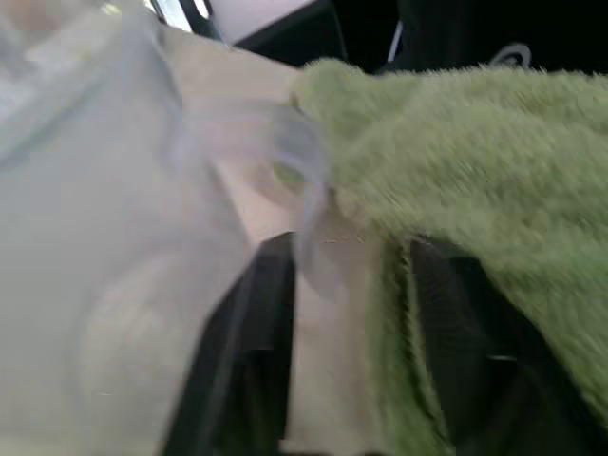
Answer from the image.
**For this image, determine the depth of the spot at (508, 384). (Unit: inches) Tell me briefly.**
About 2.5 inches from the camera.

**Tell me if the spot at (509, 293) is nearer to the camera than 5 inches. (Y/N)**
Y

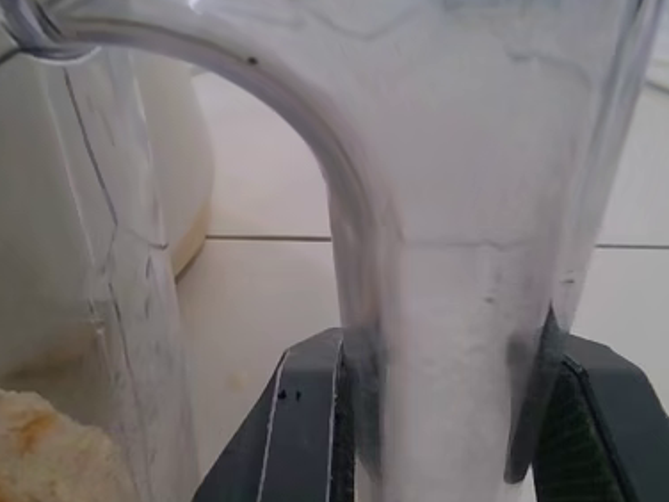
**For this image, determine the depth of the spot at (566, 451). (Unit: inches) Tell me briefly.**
About 2.9 inches from the camera.

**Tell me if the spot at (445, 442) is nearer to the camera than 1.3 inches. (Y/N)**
N

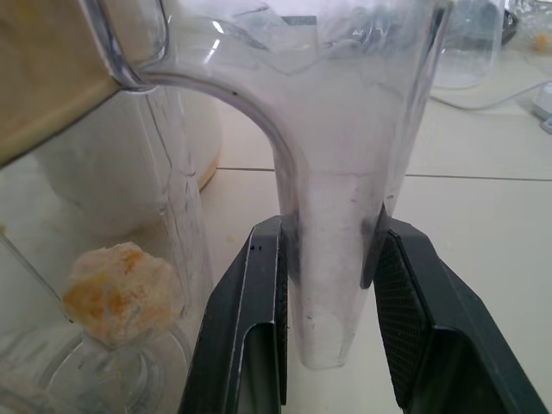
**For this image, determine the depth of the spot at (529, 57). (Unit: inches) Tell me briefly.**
About 17.0 inches from the camera.

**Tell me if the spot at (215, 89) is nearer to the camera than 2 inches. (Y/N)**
N

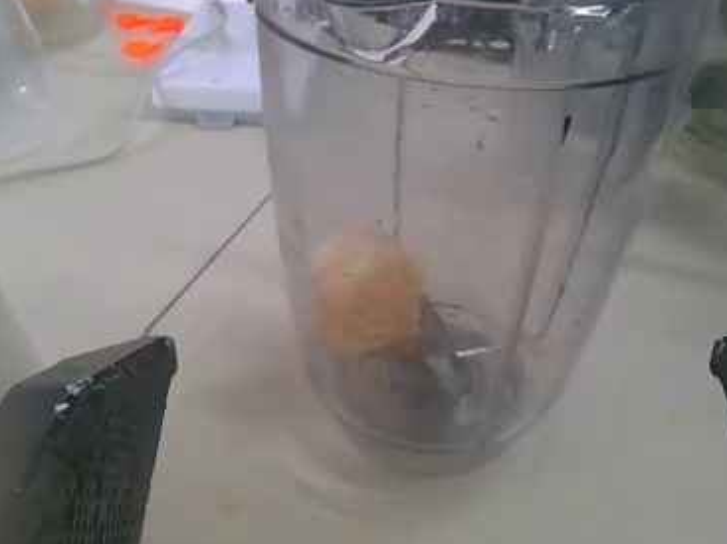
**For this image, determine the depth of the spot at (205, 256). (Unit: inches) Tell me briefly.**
About 15.6 inches from the camera.

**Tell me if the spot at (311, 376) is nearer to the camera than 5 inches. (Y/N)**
N

